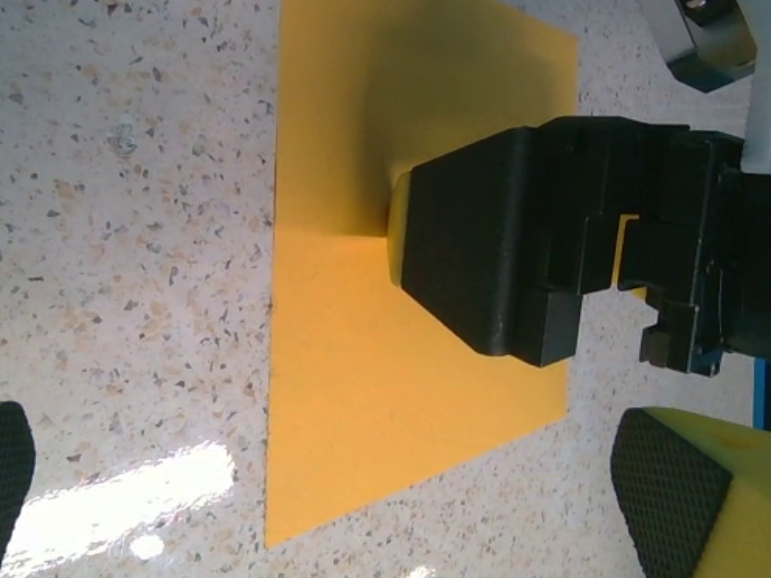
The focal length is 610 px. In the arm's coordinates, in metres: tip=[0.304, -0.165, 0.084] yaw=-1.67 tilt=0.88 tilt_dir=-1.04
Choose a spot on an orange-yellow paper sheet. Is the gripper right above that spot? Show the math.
Orange-yellow paper sheet: pixel (407, 65)
Going straight down, the gripper lands at: (110, 352)
Offset right in the picture ≈ 0.112 m
Offset up in the picture ≈ 0.089 m
Picture right, in the arm's axes = (cos(yaw), sin(yaw)) = (cos(-1.67), sin(-1.67)) = (-0.099, -0.995)
Picture up, in the arm's axes = (-sin(yaw), cos(yaw)) = (0.995, -0.099)
Move = offset right * picture right + offset up * picture up = 0.112 * (-0.099, -0.995) + 0.089 * (0.995, -0.099) = (0.077, -0.120) m
Goal = tip + move = (0.304, -0.165) + (0.077, -0.120) = (0.381, -0.285) m
Length of the move = sqrt(0.077^2 + (-0.120)^2) = 0.143 m
Lined up (within 0.02 m)? 0.143 >= 0.02, so no
